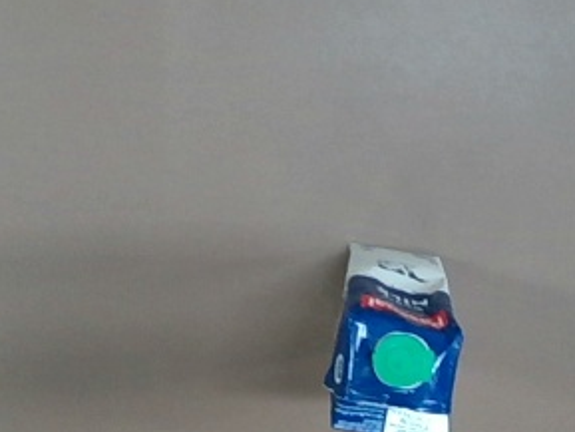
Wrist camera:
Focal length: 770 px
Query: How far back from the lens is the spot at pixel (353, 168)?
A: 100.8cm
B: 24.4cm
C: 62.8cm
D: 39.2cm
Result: C
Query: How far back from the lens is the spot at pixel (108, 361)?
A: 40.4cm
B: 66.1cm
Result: B
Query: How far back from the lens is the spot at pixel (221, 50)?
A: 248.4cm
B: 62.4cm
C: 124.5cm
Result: B
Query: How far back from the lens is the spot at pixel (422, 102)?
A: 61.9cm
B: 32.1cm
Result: A
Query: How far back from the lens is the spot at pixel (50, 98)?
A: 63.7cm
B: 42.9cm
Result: A
